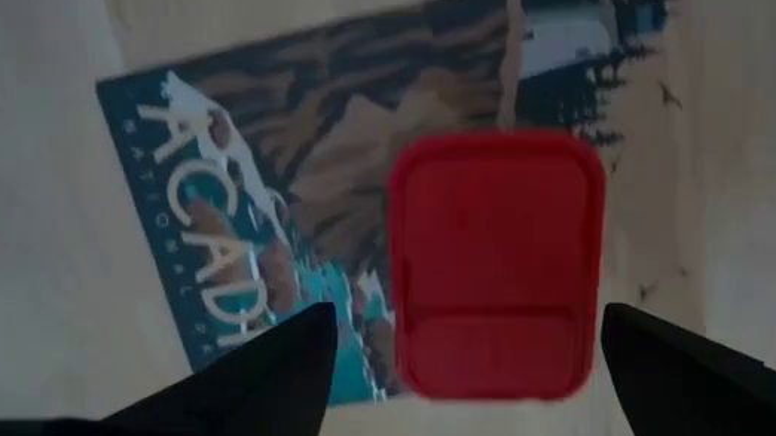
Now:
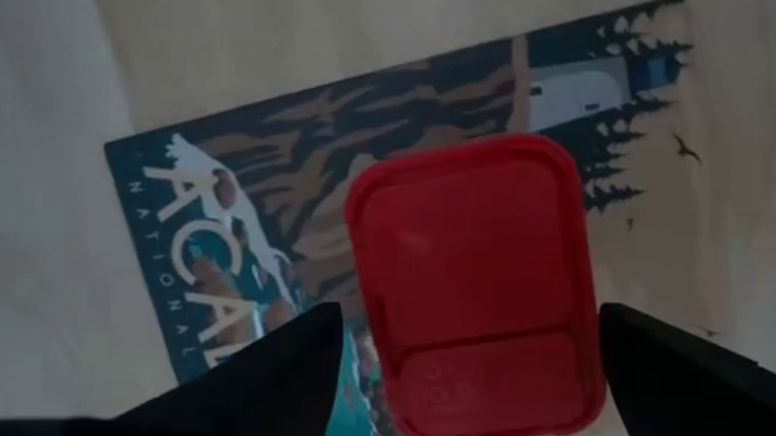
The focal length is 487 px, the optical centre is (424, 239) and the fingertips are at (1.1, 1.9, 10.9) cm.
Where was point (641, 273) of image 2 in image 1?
[624, 215]
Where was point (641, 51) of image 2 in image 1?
out of view
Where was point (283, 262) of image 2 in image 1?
[278, 204]
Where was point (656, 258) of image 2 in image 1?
[637, 201]
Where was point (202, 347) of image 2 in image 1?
[200, 287]
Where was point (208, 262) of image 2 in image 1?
[204, 203]
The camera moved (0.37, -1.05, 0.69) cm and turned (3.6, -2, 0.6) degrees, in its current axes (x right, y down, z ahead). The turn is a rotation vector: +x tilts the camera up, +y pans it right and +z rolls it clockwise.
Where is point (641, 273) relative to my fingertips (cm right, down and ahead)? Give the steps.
Match in image 1: (624, 215)
Lens distortion: small
Corrected for the turn = (624, 215) rotated by (-3.6, 2, -0.6) degrees = (644, 243)
Shift in y = 243 - 273 = -30 px
Pixels from centre = 243 - 239 = 4 px
Depth = (focal length * move down - pixels from centre * move ahead) / shift = (487 * (-1.05) - 4 * 0.69) / (-30) = (-511.35 - 2.76) / (-30) = -514.11 / (-30) = 17.1 cm
Right of the camera = (x - centre x) * depth / focal length = (641 - 424) * 17.1 / 487 = 7.6 cm
Down from the camera = (y - centre y) * depth / focal length = (273 - 239) * 17.1 / 487 = 1.2 cm
From the fingertips = (right, down, depth) - fingertips = (7.6, 1.2, 17.1) - (1.1, 1.9, 10.9) = (6.5, -0.7, 6.2) cm
Between the fingers? no
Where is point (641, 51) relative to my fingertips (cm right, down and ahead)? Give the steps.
Match in image 1: out of view, so can't triangulate
Depth ~ 16.4 cm
Right of the camera = (x - centre x) * depth / focal length = (641 - 424) * 16.4 / 487 = 7.3 cm
Down from the camera = (y - centre y) * depth / focal length = (51 - 239) * 16.4 / 487 = -6.3 cm
From the fingertips = (right, down, depth) - fingertips = (7.3, -6.3, 16.4) - (1.1, 1.9, 10.9) = (6.2, -8.2, 5.5) cm
Between the fingers? no
